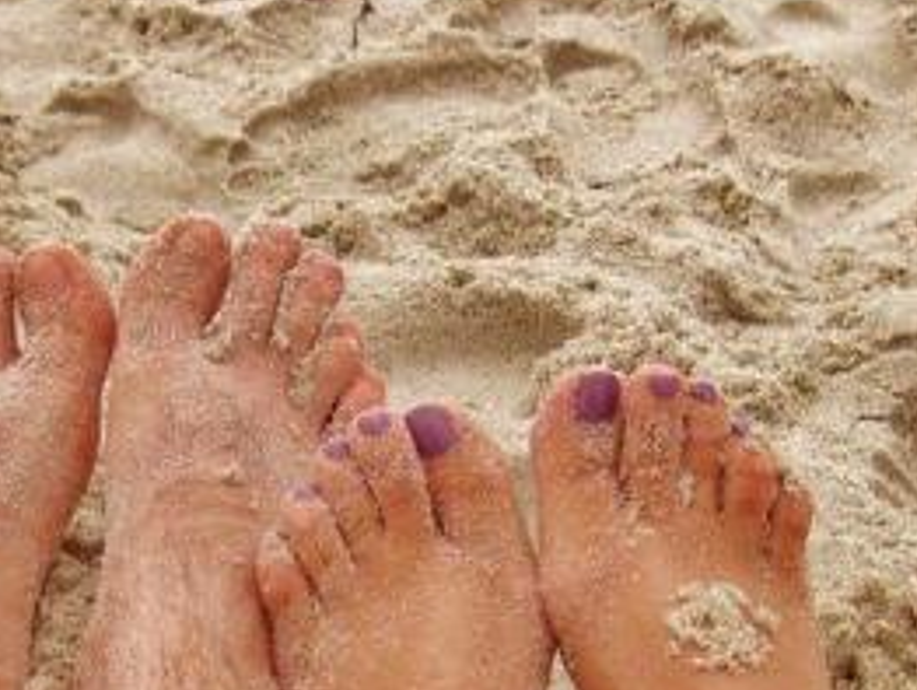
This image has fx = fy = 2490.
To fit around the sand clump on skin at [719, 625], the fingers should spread 38 mm.
